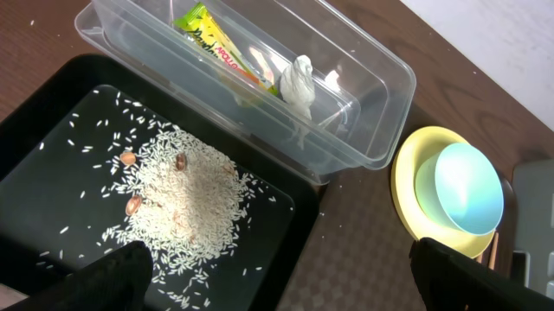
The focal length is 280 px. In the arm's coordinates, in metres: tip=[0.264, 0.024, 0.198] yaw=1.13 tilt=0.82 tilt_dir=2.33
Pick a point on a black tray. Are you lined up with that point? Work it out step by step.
Black tray: pixel (47, 175)
Going straight down, the gripper lands at: (203, 245)
Error right in the picture ≈ -0.141 m
Error up in the picture ≈ 0.058 m
Picture right, in the arm's axes = (cos(yaw), sin(yaw)) = (cos(1.13), sin(1.13)) = (0.427, 0.904)
Picture up, in the arm's axes = (-sin(yaw), cos(yaw)) = (-0.904, 0.427)
Move = error right × picture right + error up × picture up = -0.141 × (0.427, 0.904) + 0.058 × (-0.904, 0.427) = (-0.113, -0.103) m
Target = tip + move = (0.264, 0.024) + (-0.113, -0.103) = (0.151, -0.079) m
Distance to move = √((-0.113)² + (-0.103)²) = 0.153 m
Lined up (within 0.02 m)? 0.153 ≥ 0.02, so no
